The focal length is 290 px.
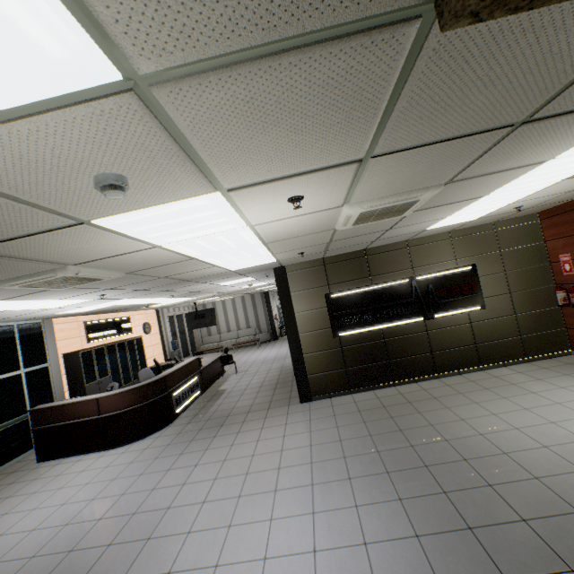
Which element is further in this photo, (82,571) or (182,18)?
(82,571)

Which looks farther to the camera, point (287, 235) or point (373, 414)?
point (373, 414)

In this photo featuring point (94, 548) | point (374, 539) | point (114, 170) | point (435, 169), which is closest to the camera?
point (114, 170)

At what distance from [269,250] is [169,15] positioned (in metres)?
3.86

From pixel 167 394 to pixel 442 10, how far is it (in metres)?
8.16

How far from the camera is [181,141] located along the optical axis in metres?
1.35

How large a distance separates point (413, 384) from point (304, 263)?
12.3 feet

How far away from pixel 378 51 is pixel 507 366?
7674 mm

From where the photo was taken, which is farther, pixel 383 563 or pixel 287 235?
pixel 287 235

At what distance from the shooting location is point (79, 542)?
362 cm

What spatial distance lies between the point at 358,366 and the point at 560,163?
5061 millimetres

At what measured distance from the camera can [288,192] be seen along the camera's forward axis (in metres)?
2.24

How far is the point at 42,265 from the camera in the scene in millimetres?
2879

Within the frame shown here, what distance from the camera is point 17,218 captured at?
1.76 meters

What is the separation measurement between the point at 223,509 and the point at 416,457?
2.65 m

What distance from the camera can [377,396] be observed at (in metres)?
6.28

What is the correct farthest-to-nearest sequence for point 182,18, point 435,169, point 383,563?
point 383,563
point 435,169
point 182,18

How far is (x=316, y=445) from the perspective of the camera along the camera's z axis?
188 inches

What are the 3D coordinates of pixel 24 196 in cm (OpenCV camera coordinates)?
(-140, -48, 154)

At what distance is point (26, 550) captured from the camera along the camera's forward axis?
366cm

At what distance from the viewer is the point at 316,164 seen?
6.07 feet

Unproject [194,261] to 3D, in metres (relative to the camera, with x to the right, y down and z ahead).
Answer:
(-1.36, -0.37, 4.20)

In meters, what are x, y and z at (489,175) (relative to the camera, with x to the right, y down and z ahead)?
(2.02, -1.12, 2.87)
